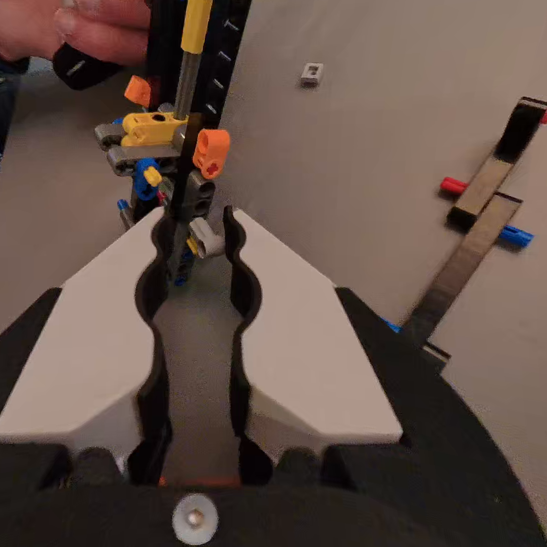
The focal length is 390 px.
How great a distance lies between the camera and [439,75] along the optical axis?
0.563 feet

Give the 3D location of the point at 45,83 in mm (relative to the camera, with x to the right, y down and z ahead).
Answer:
(-164, -136, 245)

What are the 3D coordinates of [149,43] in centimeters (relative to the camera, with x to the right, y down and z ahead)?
(-4.2, -7.8, 12.1)

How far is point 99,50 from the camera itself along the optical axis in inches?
6.69

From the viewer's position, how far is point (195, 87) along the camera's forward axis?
11.1 centimetres

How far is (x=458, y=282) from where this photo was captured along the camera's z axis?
0.143 m

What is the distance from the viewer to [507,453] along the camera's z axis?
135 mm

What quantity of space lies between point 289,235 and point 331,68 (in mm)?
84

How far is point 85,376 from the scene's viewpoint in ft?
0.223

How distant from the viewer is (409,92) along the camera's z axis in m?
0.173

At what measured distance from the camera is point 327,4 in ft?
0.645

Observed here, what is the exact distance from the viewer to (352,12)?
0.191m

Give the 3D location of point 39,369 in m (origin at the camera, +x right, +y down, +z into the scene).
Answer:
(-0.044, 0.018, 0.067)
